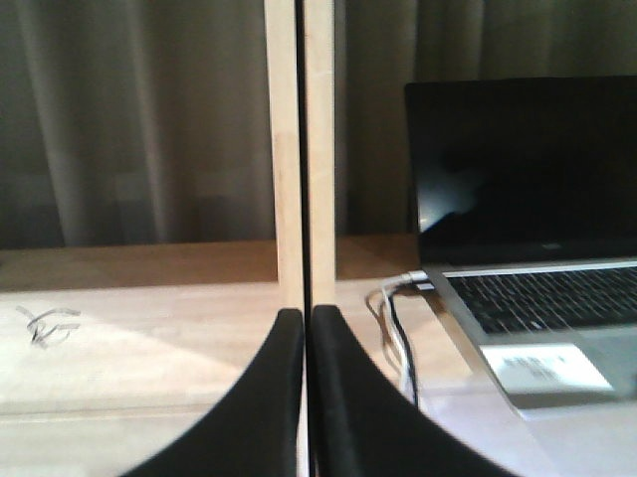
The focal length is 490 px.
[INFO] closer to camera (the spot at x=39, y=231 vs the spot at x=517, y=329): The spot at x=517, y=329.
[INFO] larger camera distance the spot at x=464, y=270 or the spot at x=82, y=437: The spot at x=464, y=270.
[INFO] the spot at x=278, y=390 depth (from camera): 3.2 inches.
